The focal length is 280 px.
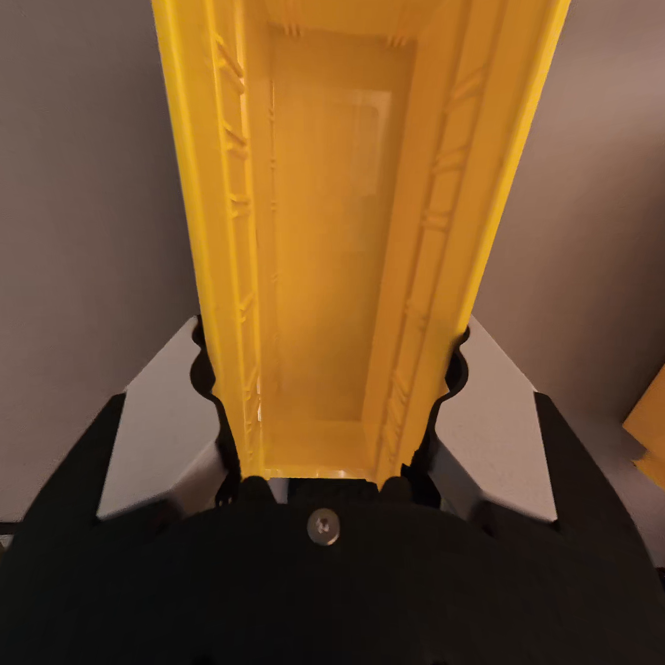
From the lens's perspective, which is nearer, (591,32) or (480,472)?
(480,472)

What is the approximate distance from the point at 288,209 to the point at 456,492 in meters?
0.17

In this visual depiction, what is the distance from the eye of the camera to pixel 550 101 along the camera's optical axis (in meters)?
0.16

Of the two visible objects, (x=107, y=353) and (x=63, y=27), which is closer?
(x=63, y=27)

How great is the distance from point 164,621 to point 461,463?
0.06 metres

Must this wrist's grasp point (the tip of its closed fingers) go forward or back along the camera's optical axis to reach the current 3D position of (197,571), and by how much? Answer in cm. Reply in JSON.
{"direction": "back", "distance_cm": 10.8}

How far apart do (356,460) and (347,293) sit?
0.13m

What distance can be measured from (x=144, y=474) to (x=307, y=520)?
39 millimetres

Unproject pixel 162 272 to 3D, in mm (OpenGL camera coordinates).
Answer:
(-120, 42, -197)

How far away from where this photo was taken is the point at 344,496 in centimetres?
27.7

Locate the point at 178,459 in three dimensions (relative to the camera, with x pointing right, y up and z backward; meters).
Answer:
(-0.036, -0.030, -0.065)

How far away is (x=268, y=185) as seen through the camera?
162 millimetres

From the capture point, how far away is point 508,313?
0.22 meters

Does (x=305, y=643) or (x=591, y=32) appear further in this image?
(x=591, y=32)

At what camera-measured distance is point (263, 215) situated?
0.16 metres

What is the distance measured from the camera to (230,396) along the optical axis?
13.6 centimetres

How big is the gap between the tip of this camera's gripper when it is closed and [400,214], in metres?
0.07

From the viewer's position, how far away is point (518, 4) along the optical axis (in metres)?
0.08

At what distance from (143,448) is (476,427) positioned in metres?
0.08

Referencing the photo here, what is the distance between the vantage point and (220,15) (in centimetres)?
9.3

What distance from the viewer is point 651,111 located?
16.6 centimetres

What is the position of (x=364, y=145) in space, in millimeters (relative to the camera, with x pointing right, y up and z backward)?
(19, 111, -166)

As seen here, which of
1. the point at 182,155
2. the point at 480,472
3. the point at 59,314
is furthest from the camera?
the point at 59,314

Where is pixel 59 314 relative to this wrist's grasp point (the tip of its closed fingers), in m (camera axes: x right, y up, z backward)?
(-0.201, -0.001, -0.054)

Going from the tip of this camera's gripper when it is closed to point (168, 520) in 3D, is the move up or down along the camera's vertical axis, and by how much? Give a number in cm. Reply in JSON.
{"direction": "down", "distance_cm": 5.4}

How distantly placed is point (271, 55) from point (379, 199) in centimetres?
9.2

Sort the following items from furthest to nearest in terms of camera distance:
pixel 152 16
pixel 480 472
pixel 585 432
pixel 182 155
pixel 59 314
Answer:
1. pixel 585 432
2. pixel 59 314
3. pixel 152 16
4. pixel 182 155
5. pixel 480 472
